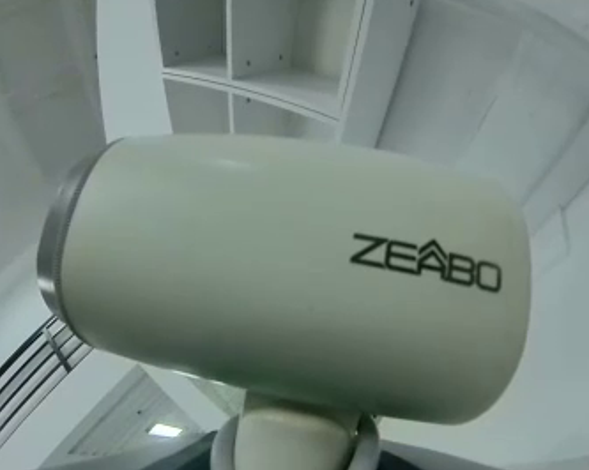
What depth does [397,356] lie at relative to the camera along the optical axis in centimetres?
6.0

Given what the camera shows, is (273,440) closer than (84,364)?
Yes

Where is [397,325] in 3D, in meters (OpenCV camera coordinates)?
(0.025, 0.021, 0.059)

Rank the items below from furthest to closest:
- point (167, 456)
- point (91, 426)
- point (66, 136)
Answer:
point (66, 136) → point (91, 426) → point (167, 456)

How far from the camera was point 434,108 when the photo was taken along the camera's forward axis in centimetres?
63.0

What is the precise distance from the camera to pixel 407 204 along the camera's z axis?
2.65 inches

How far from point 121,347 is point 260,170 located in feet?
0.231

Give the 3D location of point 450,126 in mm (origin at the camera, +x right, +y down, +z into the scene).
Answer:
(384, -286, 626)

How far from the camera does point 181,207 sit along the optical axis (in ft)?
0.224

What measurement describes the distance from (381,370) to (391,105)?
775 mm

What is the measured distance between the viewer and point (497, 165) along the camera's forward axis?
59.0cm

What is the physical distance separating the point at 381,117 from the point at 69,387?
119.35 inches

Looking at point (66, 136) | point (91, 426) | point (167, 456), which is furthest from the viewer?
point (66, 136)

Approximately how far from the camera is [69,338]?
2210 mm

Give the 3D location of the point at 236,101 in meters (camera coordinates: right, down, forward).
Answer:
(-0.151, -0.364, 0.704)

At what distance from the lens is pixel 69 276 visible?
0.065 meters

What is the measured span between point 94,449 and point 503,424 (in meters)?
3.859

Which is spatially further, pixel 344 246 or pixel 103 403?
pixel 103 403

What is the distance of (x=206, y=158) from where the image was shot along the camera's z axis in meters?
0.076

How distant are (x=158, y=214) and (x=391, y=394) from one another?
0.082 meters

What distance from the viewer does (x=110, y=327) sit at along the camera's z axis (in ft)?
0.222

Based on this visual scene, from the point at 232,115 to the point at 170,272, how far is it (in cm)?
75.1

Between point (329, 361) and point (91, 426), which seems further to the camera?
point (91, 426)
